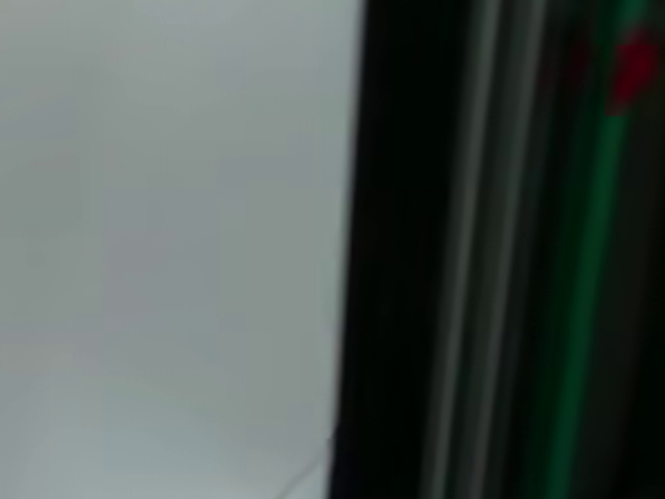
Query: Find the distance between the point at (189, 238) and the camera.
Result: 696 millimetres
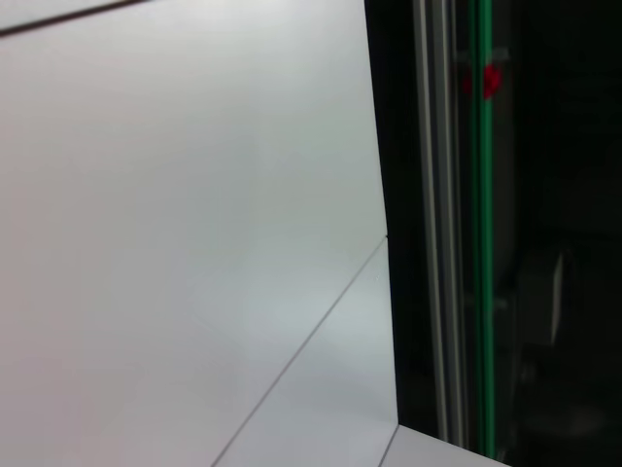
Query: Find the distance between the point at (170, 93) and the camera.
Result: 436 millimetres
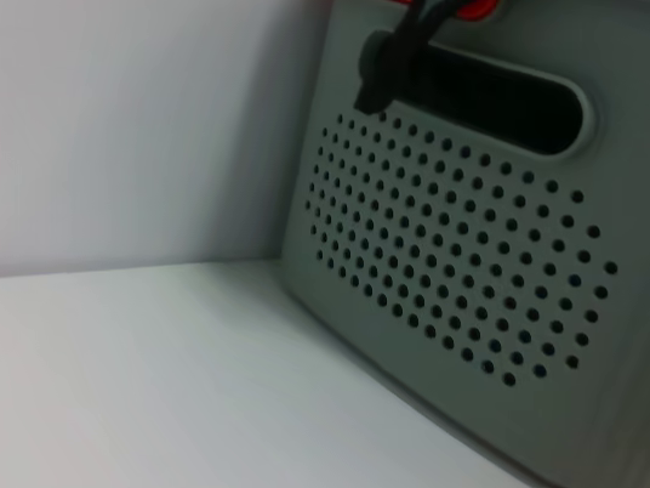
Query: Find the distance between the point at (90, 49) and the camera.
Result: 341 millimetres
